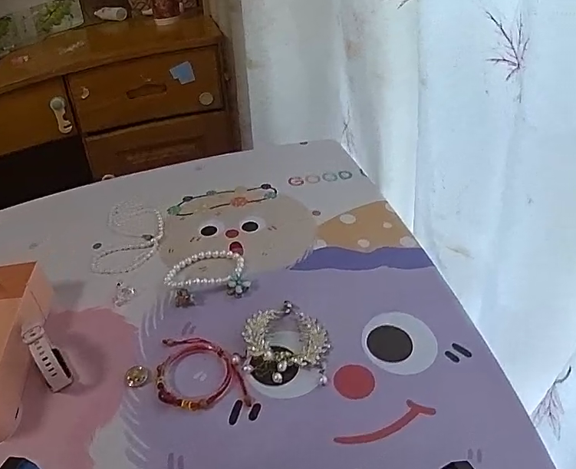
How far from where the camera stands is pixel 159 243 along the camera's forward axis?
50.5 centimetres

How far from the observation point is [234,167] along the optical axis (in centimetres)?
62.6

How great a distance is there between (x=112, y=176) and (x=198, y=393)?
33.58 inches

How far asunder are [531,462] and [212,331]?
0.29 metres

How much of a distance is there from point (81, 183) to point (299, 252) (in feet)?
2.80

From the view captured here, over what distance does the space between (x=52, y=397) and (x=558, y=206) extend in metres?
0.42

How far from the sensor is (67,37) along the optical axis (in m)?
1.16

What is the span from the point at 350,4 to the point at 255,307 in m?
0.34

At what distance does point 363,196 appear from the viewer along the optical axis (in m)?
0.57

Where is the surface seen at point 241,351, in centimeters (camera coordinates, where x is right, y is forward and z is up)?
(-3.9, 38.9, -9.8)

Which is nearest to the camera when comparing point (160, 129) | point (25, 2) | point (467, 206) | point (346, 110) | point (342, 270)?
point (467, 206)

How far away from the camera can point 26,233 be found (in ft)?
1.77

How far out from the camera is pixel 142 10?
48.19 inches

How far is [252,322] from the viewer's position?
1.358 feet

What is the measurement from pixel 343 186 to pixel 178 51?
1.933 ft

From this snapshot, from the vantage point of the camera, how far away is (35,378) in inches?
14.40

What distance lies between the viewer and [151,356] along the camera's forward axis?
0.39 meters

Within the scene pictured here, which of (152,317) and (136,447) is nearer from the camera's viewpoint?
(136,447)

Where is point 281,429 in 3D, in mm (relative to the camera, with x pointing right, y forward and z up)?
(-4, 331, -144)

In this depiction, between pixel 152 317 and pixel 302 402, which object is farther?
pixel 152 317

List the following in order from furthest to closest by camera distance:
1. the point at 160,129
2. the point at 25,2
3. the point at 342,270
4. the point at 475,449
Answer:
the point at 25,2
the point at 160,129
the point at 342,270
the point at 475,449

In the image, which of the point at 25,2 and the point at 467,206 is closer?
the point at 467,206

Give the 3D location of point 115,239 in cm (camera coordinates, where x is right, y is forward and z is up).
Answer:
(-19.6, 51.6, -0.2)
